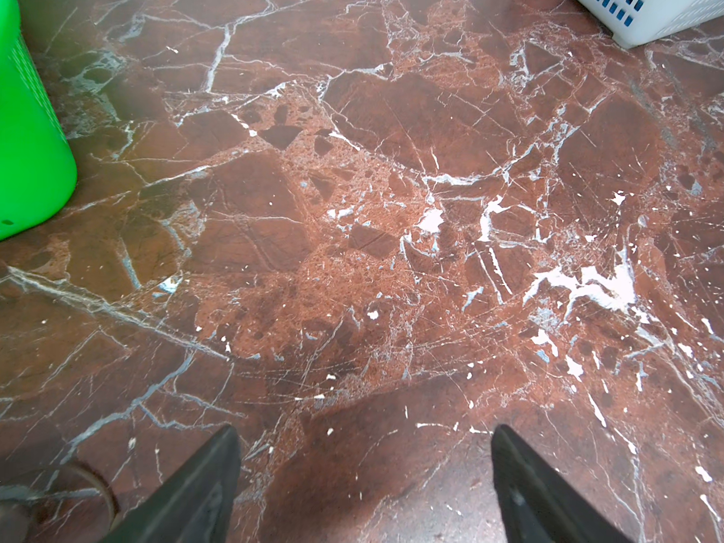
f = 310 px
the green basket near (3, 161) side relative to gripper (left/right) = Left
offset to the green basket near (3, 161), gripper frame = 6.9 inches left, then 2.6 inches up, then 3.8 inches forward
